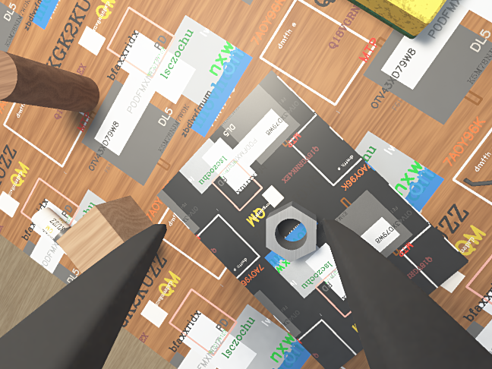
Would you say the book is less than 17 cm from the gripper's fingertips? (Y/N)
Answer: Y.
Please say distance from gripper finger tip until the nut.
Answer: 8.7 cm.
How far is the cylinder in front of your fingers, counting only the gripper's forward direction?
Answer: 9.1 cm.
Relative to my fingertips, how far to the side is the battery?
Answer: Left 19.1 cm.
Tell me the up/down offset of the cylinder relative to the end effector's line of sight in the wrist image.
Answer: Up 6.5 cm.
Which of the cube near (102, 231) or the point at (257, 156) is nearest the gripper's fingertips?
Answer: The point at (257, 156).
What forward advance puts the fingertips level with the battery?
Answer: 10.6 cm.
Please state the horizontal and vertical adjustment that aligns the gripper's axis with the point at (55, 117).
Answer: Left 19.2 cm, up 2.9 cm.
